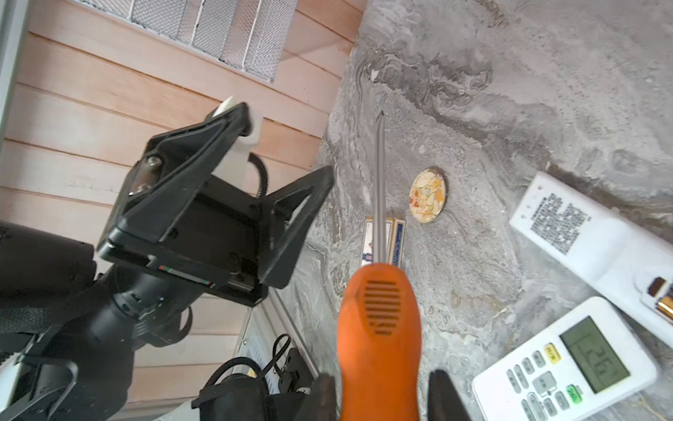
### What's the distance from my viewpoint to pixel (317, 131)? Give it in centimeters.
72.6 cm.

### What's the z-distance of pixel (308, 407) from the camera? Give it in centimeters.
8.3 cm.

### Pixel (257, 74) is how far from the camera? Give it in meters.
0.503 m.

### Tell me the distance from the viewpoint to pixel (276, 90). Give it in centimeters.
66.9 cm.

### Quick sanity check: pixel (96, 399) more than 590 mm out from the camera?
No.

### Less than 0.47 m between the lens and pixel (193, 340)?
No.

